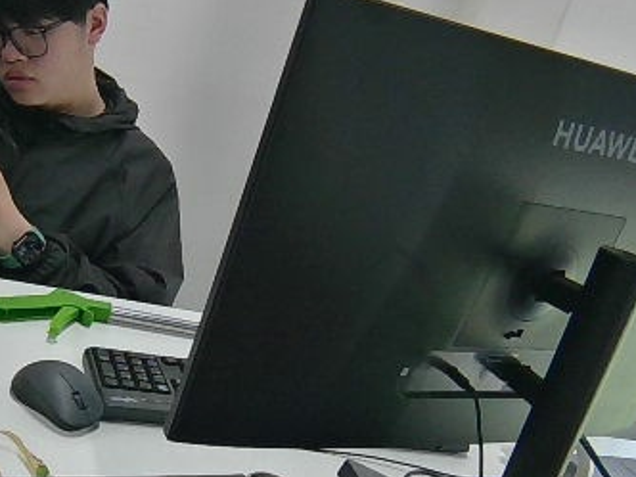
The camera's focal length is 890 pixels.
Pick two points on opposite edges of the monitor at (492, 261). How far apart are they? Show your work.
Physical size ≈ 31.9 cm
Edge pixels: (436, 448), (556, 52)
Size in the image = √((556 − 436)² + (448 − 52)²) = 414 px
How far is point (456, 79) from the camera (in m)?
0.552
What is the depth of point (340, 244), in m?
0.583
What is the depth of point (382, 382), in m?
0.668
